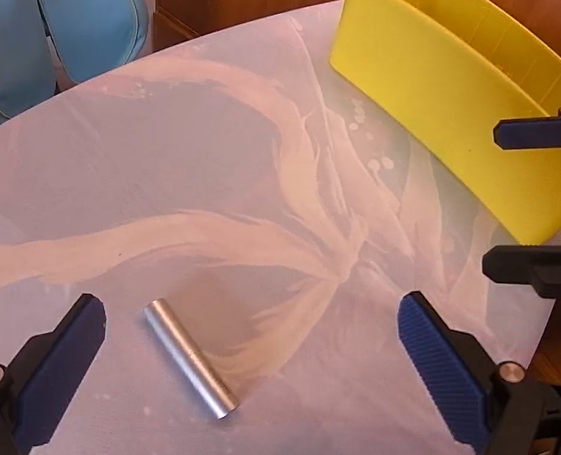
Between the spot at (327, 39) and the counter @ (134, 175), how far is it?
Roughly 31.7cm.
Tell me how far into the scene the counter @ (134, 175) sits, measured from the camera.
Roughly 27.6cm.
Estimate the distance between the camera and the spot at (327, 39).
Roughly 43.4cm.
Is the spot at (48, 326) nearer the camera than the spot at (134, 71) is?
Yes.
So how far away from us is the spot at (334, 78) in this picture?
Roughly 39.0cm.
